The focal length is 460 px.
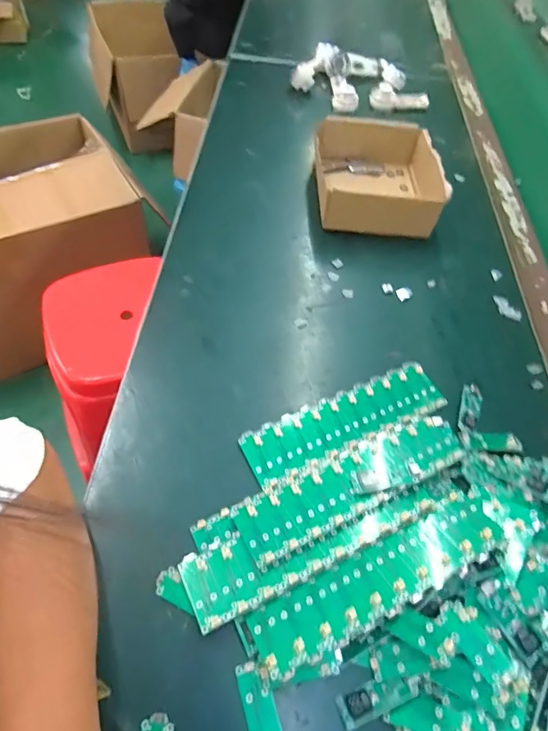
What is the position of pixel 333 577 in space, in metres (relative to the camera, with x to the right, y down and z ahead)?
(0.041, 0.145, 0.317)

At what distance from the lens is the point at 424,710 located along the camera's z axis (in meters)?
0.277

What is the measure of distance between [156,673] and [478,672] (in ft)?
0.652

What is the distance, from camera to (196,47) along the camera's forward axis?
1.359 meters

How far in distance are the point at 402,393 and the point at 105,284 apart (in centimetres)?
65.8

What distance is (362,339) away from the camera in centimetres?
46.0

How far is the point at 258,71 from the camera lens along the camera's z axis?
778mm

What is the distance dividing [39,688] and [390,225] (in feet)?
1.688

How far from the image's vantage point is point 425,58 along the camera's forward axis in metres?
0.858

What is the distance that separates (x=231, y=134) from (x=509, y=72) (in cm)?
80.1

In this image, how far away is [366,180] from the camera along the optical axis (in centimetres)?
62.3

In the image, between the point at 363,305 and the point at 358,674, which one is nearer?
the point at 358,674

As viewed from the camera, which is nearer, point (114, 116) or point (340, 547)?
point (340, 547)

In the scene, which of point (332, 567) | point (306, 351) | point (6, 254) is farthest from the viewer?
point (6, 254)

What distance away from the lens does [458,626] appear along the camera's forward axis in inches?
11.82

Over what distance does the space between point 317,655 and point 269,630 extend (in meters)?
0.034

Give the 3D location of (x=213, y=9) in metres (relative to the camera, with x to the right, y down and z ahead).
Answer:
(-0.164, -0.967, 1.262)

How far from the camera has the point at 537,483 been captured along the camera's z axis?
361 millimetres

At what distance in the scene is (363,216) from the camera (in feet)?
1.754

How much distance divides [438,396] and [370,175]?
35.1cm

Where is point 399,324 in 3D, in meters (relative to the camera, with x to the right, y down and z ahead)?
(0.129, -0.042, 0.474)

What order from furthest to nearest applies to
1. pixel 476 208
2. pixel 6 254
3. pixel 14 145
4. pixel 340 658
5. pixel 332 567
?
pixel 14 145, pixel 6 254, pixel 476 208, pixel 332 567, pixel 340 658

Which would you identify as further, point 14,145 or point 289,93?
point 14,145
